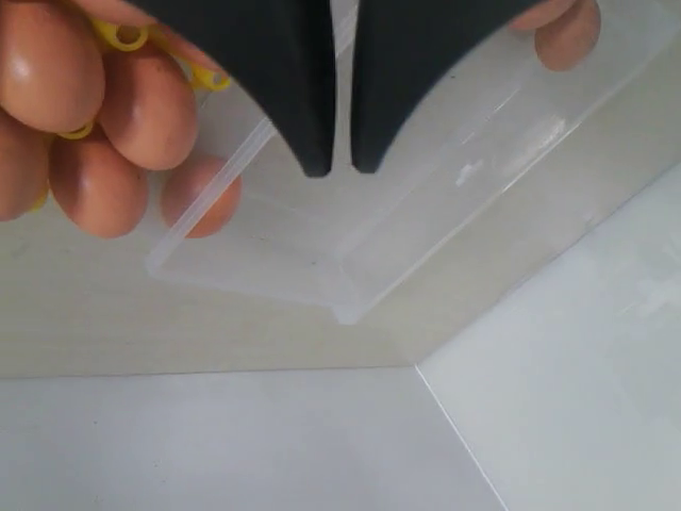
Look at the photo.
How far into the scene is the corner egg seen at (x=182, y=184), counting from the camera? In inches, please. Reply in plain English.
12.8 in.
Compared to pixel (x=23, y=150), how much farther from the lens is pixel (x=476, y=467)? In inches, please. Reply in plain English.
Roughly 28.5 in.
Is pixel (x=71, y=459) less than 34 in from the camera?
yes
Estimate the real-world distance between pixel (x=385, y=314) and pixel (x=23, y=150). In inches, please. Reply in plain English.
That's roughly 22.5 in.
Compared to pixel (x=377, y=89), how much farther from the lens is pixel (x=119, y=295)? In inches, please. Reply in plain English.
13.1 in more distance.
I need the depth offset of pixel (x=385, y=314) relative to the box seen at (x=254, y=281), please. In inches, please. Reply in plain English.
By about 13.8 in.
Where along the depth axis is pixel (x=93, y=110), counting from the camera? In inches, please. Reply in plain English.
Roughly 8.0 in from the viewpoint.
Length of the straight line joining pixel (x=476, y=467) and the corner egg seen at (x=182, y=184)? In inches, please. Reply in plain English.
I get 31.5 in.
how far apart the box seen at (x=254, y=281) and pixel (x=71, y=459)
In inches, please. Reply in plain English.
About 8.3 in.
